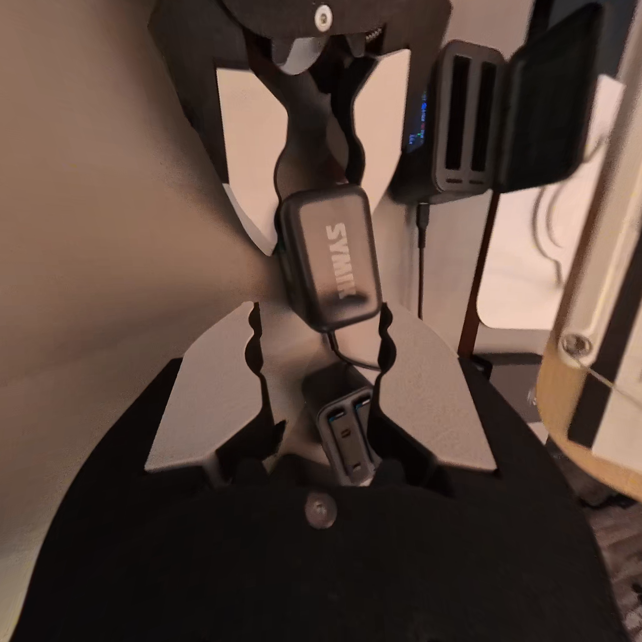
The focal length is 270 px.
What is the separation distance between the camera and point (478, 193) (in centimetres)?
17.1

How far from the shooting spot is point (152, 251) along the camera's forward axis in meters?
0.167

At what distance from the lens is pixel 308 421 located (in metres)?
0.231

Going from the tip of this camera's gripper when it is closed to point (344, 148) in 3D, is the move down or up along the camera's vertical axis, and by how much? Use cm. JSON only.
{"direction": "up", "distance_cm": 11.1}

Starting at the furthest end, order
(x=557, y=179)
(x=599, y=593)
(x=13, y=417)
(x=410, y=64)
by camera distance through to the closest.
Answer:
(x=13, y=417) > (x=557, y=179) > (x=410, y=64) > (x=599, y=593)

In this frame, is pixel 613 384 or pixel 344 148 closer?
pixel 613 384

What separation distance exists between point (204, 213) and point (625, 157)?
0.722 feet

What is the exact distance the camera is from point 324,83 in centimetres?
14.8

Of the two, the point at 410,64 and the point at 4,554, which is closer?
the point at 410,64

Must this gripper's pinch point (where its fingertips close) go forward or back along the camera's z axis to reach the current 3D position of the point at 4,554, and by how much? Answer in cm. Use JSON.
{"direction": "forward", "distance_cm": 3.8}

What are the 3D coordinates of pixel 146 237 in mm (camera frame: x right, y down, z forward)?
(-106, -51, 164)

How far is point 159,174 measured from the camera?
6.26 inches

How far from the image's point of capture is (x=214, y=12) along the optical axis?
0.273 feet

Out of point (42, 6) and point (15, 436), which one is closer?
point (42, 6)

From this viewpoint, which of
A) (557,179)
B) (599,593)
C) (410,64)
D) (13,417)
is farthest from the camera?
(13,417)

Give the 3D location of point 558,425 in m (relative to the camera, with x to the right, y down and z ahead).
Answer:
(0.147, 0.064, 0.166)

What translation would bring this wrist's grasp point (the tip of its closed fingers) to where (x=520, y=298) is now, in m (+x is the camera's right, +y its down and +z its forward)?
(0.198, -0.014, 0.123)

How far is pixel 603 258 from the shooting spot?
0.132 meters

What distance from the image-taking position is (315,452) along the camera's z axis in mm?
240

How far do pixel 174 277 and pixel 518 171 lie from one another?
8.84 inches

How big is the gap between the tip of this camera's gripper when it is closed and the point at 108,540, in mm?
114

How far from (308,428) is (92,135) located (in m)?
0.240

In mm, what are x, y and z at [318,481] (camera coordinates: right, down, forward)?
(-2, 119, 199)

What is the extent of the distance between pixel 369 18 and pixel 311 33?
0.021 m

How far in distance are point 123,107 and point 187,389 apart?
167mm

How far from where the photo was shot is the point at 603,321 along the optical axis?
138 millimetres

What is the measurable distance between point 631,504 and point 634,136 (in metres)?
2.615
